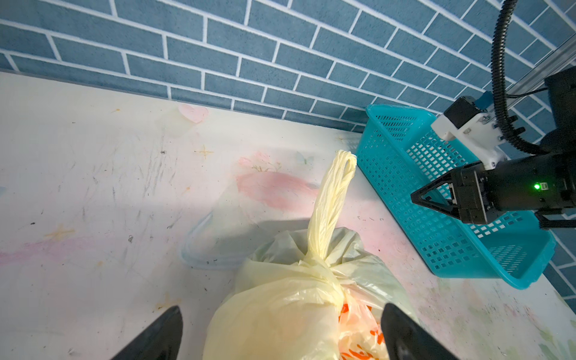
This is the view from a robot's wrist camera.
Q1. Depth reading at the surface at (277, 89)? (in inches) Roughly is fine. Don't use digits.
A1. Seventeen inches.

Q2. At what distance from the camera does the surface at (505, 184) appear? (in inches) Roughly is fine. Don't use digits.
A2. Nine inches.

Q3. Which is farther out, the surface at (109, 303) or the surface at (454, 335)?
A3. The surface at (454, 335).

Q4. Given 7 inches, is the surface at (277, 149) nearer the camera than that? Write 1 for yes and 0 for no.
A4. 0

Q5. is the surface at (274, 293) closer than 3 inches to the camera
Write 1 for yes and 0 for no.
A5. 0

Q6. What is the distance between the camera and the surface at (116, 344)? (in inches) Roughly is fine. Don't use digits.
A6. Seven inches.

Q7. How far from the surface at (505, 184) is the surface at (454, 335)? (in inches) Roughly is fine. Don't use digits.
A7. Ten inches.

